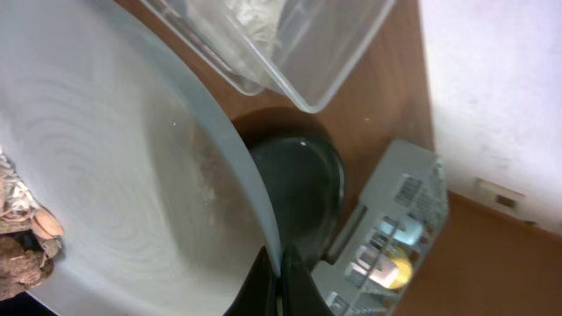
Say the depth of the spot at pixel column 486, row 204. (Unit: centimeters)
Answer: 107.0
Relative to the camera, is the spot at pixel column 538, row 186 nearer than the spot at pixel column 389, row 265?
Answer: nope
the spot at pixel column 422, row 264 further than 200 centimetres from cam
Answer: nope
I'd like the distance from the camera to the spot at pixel column 544, row 240. (Unit: centimeters)
Answer: 91.0
How far is the spot at pixel column 537, row 276 from where the picture was taken? (Unit: centimeters)
Answer: 87.6
